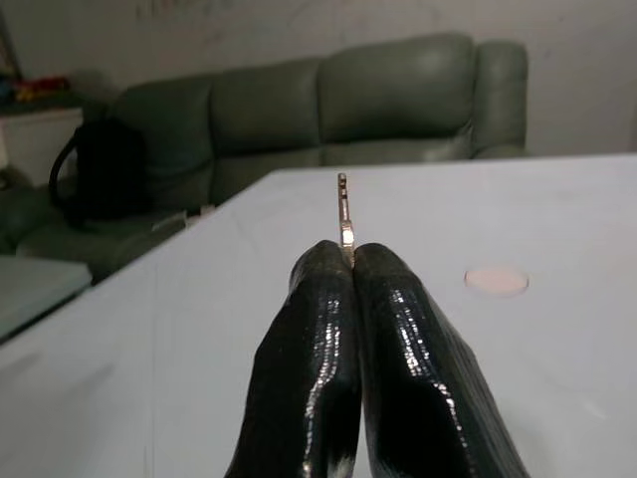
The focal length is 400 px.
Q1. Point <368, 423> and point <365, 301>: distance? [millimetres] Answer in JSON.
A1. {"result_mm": 20}

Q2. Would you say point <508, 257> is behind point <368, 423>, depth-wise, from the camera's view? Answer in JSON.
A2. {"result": true}

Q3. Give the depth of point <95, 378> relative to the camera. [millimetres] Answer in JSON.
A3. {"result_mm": 281}

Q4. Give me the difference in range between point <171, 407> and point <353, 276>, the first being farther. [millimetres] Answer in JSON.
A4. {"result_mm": 165}

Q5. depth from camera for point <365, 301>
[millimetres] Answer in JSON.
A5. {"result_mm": 73}

